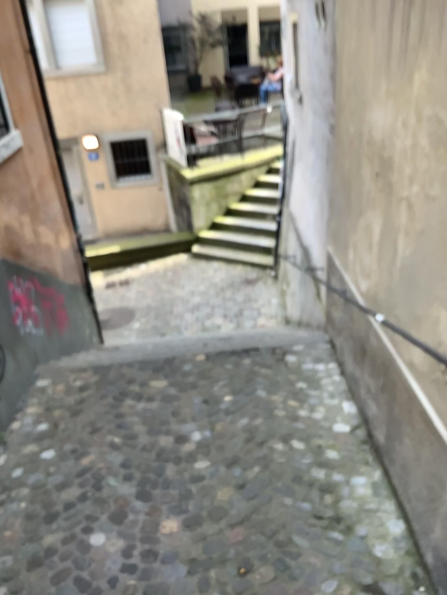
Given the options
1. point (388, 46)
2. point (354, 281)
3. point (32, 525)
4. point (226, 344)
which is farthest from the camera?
point (226, 344)

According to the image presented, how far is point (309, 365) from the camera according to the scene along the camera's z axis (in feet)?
12.6

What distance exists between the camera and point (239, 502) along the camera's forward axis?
273 centimetres

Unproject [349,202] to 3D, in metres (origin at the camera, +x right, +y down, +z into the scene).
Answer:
(0.80, -0.56, 3.20)

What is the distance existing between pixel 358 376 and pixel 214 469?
1.10 meters

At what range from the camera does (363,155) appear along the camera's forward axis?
9.20 ft

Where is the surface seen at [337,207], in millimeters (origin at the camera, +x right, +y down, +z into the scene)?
(811, -594, 3570)

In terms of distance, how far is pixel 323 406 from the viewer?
11.0 feet

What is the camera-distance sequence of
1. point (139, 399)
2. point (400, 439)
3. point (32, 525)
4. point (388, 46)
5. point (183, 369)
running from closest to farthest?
point (388, 46) → point (400, 439) → point (32, 525) → point (139, 399) → point (183, 369)

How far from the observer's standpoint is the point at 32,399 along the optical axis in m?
3.72

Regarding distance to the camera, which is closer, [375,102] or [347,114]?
[375,102]

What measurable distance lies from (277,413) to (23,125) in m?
3.35

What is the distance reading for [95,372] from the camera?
13.1 ft

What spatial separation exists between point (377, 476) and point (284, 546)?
2.21 feet

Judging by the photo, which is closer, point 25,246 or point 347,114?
point 347,114

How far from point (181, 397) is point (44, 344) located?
5.34ft

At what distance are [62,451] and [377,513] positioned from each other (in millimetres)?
1901

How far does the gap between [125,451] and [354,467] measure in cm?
138

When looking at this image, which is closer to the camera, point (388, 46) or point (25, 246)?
point (388, 46)

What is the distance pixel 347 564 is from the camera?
2.35 metres

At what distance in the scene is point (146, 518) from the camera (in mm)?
2691

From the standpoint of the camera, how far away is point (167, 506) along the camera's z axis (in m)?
2.75

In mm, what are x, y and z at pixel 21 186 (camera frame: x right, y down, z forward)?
(-1692, -884, 4254)
